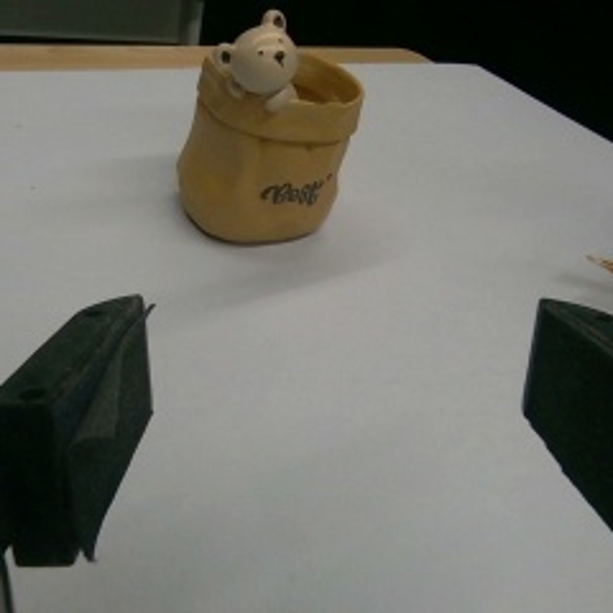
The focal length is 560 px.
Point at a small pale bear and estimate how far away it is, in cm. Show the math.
Location: (259, 60)
Endpoints: (228, 82), (295, 49)
Span in the image = sqrt((295 - 228)^2 + (82 - 49)^2) = 75 px
Real span ≈ 3.0 cm
Distance from the camera = focal length * real span / span in the image = 560 * 3.0 / 75 = 22.4 cm
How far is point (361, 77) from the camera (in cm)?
54.1
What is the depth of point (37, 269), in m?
0.24
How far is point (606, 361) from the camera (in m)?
0.08
